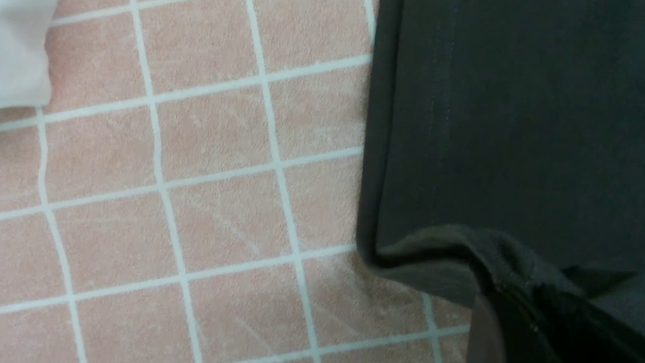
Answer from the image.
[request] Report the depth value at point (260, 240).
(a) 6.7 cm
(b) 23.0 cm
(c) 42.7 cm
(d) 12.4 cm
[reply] (b)
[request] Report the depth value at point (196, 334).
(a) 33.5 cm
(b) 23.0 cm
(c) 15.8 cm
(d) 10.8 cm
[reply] (b)
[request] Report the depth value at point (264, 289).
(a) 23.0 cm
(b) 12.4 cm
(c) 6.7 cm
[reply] (a)
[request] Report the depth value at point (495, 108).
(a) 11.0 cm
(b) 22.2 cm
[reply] (b)
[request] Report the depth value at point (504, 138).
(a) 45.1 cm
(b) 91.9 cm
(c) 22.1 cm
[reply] (c)
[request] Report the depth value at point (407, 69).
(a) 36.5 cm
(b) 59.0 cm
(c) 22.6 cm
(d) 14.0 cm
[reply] (c)
